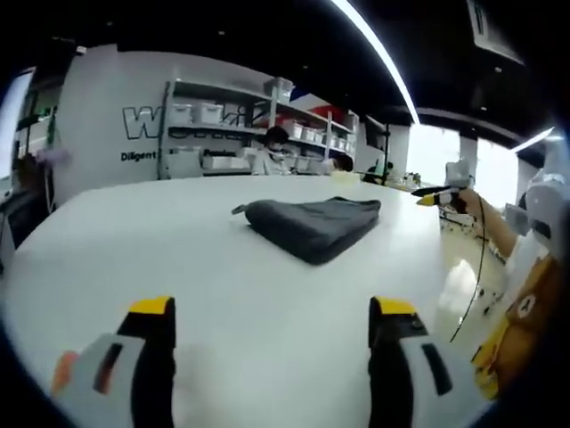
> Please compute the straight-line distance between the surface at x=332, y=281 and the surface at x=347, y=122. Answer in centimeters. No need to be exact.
approx 595 centimeters
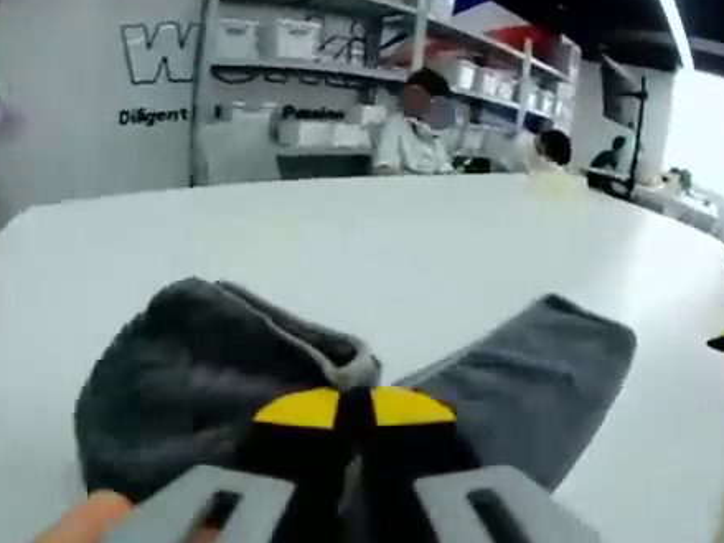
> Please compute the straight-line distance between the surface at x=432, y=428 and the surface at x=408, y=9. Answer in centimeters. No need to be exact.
approx 294 centimeters
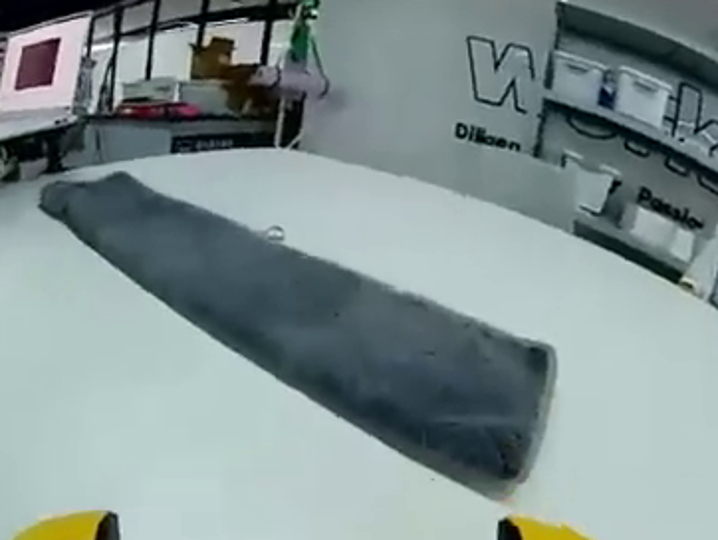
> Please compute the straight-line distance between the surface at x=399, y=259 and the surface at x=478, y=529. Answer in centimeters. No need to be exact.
approx 40 centimeters
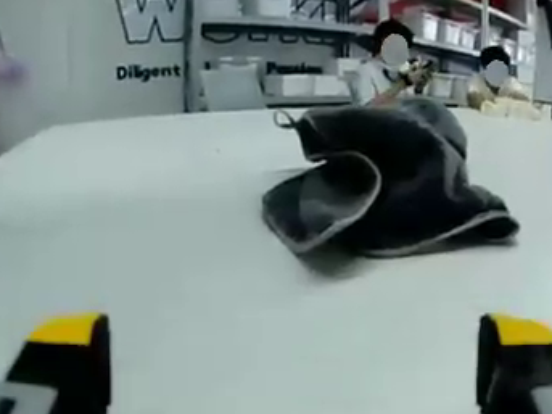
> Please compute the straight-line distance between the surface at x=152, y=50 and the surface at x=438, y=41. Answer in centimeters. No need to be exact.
approx 291 centimeters
